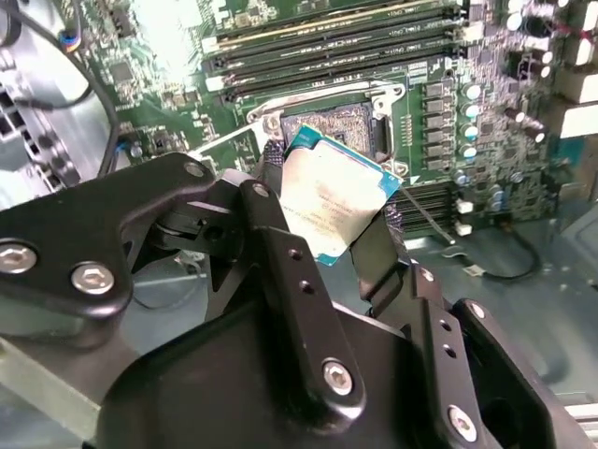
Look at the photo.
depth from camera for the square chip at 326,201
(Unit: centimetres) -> 14.6cm
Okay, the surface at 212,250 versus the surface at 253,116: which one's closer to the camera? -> the surface at 212,250
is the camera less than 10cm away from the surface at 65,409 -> yes
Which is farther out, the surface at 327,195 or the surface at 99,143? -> the surface at 99,143
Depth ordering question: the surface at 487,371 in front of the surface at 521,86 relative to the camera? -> yes
